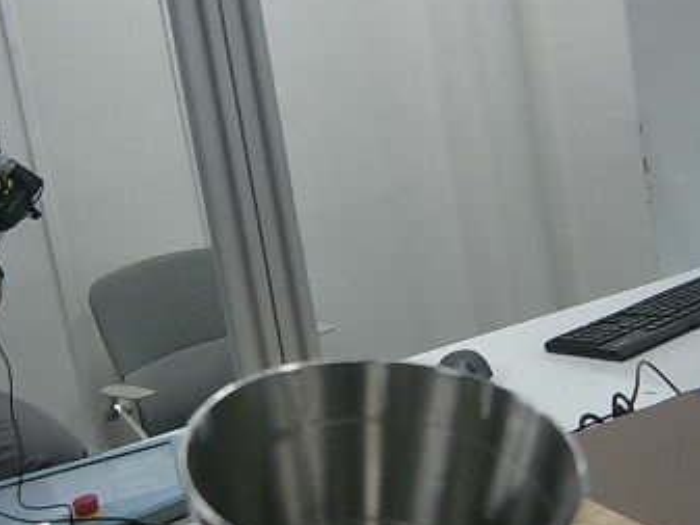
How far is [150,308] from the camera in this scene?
2420 mm

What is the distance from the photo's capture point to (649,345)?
55.35 inches

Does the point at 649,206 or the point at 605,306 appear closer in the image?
the point at 605,306

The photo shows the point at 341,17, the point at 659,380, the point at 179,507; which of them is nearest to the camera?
the point at 179,507

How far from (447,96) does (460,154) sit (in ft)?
0.606

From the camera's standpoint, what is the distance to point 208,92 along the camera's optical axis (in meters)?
0.673

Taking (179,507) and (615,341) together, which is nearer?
(179,507)

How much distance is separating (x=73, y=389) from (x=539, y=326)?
1415 millimetres

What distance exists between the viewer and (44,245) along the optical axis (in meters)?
2.493

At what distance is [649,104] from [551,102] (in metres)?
0.298

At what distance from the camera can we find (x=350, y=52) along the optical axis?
286.8 cm

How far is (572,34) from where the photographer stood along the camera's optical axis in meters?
2.570

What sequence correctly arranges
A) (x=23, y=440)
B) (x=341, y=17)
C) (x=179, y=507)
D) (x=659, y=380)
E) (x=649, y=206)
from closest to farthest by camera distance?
(x=179, y=507) < (x=659, y=380) < (x=23, y=440) < (x=649, y=206) < (x=341, y=17)

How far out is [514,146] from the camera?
2839 millimetres

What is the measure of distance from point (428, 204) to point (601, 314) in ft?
4.720

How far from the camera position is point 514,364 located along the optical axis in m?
1.448

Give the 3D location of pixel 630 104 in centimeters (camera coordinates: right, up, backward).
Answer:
(70.3, 39.8, -247.7)

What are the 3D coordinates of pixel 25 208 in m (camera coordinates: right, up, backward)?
(-0.434, 0.072, -1.273)

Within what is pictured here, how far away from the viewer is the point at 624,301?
5.475ft

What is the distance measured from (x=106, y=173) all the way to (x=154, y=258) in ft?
0.925

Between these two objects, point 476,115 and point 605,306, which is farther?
point 476,115

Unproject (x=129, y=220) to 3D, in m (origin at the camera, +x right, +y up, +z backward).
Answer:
(-0.597, 0.113, -2.591)

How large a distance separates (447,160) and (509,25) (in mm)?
490
